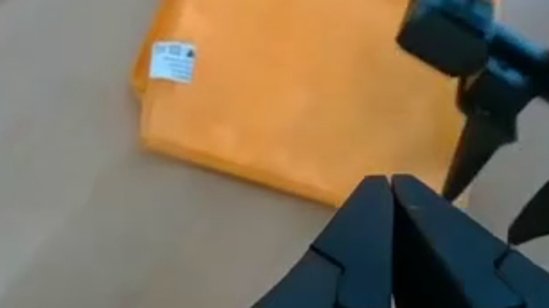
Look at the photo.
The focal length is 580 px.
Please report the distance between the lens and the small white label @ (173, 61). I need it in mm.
about 308 millimeters
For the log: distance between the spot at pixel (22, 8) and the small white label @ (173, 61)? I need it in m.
about 0.078 meters
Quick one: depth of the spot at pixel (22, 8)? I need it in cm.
about 29.6 centimeters
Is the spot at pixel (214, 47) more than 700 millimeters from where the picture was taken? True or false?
false
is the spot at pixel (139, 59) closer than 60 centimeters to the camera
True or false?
true
